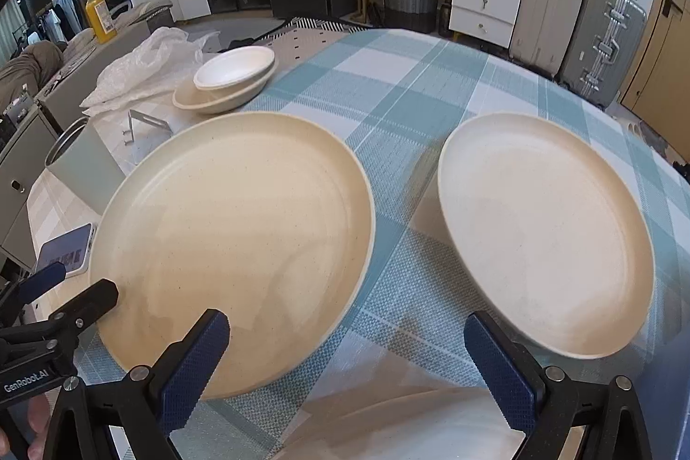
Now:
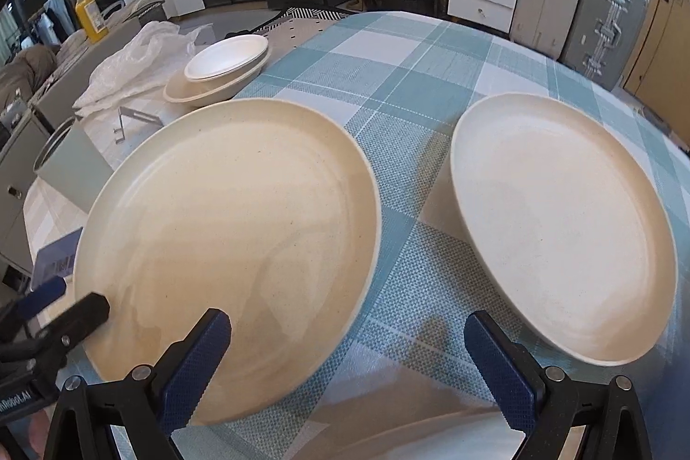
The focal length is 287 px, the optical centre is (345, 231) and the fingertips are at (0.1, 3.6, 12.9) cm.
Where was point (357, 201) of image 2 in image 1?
[355, 208]
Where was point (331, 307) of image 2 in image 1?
[329, 299]
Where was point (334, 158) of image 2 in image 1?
[336, 169]
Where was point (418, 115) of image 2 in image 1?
[412, 131]
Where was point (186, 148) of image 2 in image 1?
[199, 154]
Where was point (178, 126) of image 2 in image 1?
[191, 134]
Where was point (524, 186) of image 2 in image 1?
[507, 198]
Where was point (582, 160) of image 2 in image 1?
[565, 175]
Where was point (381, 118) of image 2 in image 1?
[379, 134]
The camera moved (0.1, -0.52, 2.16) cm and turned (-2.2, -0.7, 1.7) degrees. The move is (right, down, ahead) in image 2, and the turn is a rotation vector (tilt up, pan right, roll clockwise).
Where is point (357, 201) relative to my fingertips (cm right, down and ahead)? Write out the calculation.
Match in image 1: (355, 208)
Lens distortion: small
Without the rotation = (355, 208) rotated by (2.2, 0.7, -1.7) degrees = (358, 197)
Disparity in y = 197 - 201 = -4 px, too small to triangulate
Depth by eye ≈ 16.0 cm
Right of the camera = (x - centre x) * depth / focal length = (357 - 345) * 16.0 / 287 = 0.7 cm
Down from the camera = (y - centre y) * depth / focal length = (201 - 231) * 16.0 / 287 = -1.7 cm
From the fingertips = (right, down, depth) - fingertips = (0.7, -1.7, 16.0) - (0.1, 3.6, 12.9) = (0.6, -5.3, 3.1) cm
Would closing now pinch that exact spot? no
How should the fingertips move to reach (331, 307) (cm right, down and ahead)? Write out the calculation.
Match in image 1: (329, 299)
Lens distortion: small
Without the rotation = (329, 299) rotated by (2.2, 0.7, -1.7) degrees = (334, 288)
Disparity in y = 288 - 307 = -19 px
Pixels from centre = 288 - 231 = 57 px
Depth = (focal length * move down - pixels from centre * move ahead) / disparity = (287 * (-0.52) - 57 * 2.16) / (-19) = (-149.24 - 123.12) / (-19) = -272.36 / (-19) = 14.3 cm
Right of the camera = (x - centre x) * depth / focal length = (331 - 345) * 14.3 / 287 = -0.7 cm
Down from the camera = (y - centre y) * depth / focal length = (307 - 231) * 14.3 / 287 = 3.8 cm
From the fingertips = (right, down, depth) - fingertips = (-0.7, 3.8, 14.3) - (0.1, 3.6, 12.9) = (-0.8, 0.2, 1.4) cm
Would closing now pinch that exact spot? maybe
